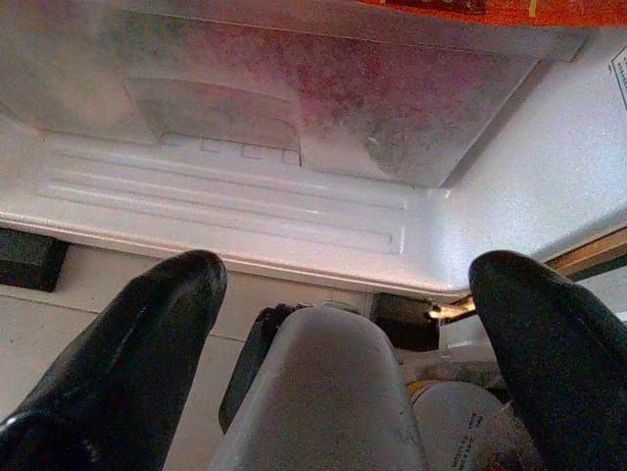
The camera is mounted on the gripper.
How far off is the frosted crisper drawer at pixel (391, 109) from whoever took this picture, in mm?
329 millimeters.
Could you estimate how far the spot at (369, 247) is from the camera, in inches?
17.2 inches.
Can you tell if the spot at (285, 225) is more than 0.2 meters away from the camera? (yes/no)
Yes.
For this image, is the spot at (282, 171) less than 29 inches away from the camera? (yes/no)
Yes.
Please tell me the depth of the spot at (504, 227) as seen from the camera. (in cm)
33.3 centimeters.
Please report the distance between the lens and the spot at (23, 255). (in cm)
48.7 centimeters.
